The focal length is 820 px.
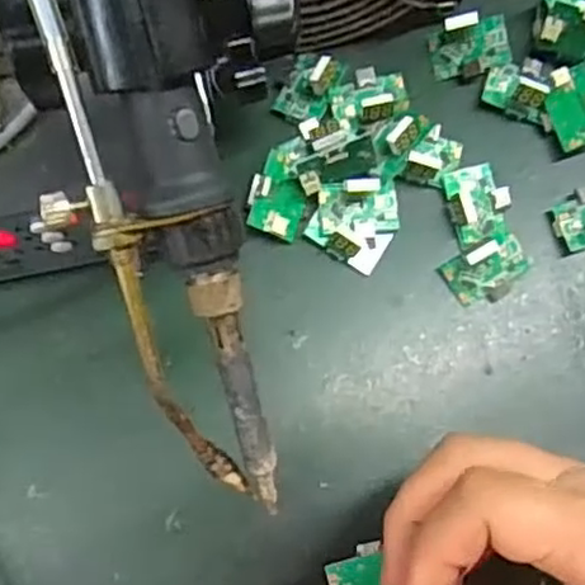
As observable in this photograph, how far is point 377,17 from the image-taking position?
1.086ft

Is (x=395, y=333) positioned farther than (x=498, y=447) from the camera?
Yes

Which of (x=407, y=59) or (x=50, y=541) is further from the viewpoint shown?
(x=407, y=59)

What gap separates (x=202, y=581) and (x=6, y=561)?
0.075m

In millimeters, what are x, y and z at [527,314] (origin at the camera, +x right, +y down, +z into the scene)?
(92, 9, 320)

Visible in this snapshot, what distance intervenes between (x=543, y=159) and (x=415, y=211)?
0.190 feet

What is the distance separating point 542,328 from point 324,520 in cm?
11.3

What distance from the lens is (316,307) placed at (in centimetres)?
32.4

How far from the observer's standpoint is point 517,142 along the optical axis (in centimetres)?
33.5

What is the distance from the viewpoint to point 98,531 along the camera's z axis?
30.7 cm

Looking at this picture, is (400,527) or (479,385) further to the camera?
(479,385)

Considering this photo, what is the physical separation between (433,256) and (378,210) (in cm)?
2.8

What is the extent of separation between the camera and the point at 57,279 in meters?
0.322

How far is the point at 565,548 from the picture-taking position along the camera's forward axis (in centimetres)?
20.4

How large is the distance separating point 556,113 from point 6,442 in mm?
249

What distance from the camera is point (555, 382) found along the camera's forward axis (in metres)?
0.313

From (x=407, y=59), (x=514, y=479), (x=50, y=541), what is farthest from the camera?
(x=407, y=59)

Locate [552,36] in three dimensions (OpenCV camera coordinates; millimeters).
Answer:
(101, -99, 321)

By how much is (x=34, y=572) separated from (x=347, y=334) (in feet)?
0.488

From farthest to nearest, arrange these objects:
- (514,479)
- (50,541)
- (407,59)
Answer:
(407,59), (50,541), (514,479)

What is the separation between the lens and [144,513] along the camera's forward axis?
307mm

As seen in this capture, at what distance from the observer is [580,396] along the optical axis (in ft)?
1.023

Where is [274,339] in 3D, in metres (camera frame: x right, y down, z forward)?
(-0.007, 0.019, 0.323)
